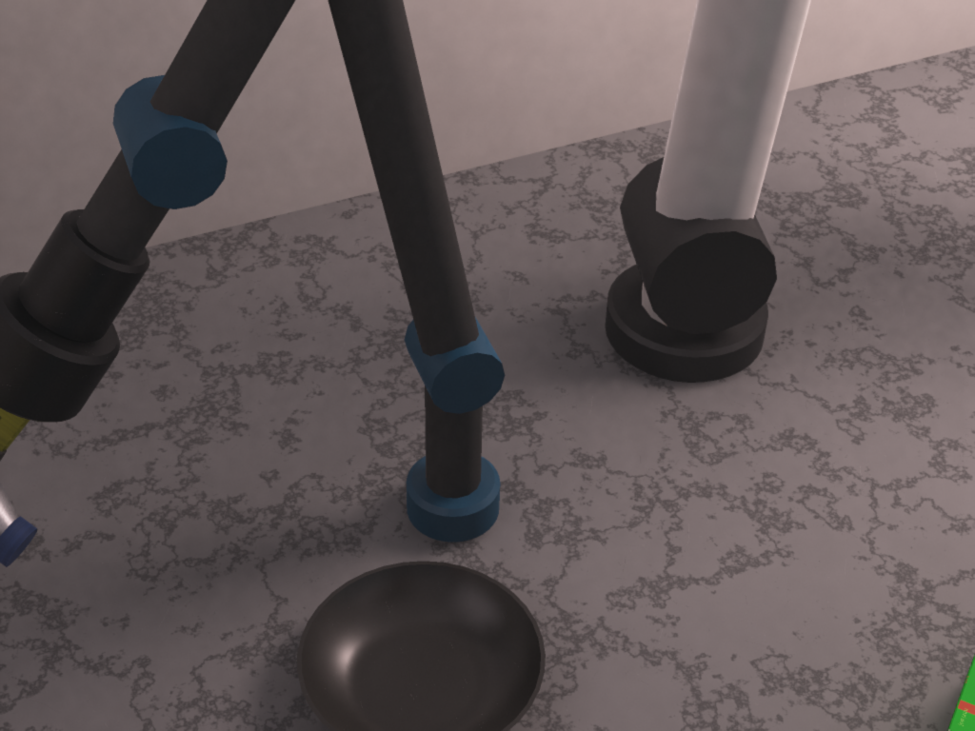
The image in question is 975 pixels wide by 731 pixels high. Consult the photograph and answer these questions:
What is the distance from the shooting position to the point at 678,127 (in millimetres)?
1143

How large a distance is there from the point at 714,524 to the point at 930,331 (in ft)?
1.02

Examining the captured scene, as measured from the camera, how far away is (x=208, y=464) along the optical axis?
1162 mm

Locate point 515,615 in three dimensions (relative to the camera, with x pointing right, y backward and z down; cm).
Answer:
(1.9, -102.5, 16.9)

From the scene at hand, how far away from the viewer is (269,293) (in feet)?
4.33

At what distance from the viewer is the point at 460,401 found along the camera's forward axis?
1018mm

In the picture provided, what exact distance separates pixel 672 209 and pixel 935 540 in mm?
318

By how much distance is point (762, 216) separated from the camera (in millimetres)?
1422

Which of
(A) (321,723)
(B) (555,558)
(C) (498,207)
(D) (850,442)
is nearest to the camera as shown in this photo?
(A) (321,723)

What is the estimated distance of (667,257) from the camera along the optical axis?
1.16 m

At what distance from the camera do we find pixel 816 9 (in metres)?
1.54

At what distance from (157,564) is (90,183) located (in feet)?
1.26

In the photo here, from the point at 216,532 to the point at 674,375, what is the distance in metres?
0.39

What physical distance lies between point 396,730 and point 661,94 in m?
0.78

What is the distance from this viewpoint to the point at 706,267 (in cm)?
117.5

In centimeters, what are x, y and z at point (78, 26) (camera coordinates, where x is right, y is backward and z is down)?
(-32.7, -120.9, -27.1)

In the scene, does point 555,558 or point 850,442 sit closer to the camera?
point 555,558

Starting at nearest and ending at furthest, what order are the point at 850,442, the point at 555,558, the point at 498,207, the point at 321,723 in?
the point at 321,723
the point at 555,558
the point at 850,442
the point at 498,207

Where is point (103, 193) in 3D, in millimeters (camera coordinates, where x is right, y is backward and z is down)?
(-214, -845, -96)

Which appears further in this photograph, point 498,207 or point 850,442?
point 498,207

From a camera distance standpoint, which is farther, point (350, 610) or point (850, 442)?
point (850, 442)

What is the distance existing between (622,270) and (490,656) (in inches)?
17.78

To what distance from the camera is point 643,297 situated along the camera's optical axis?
1.26m
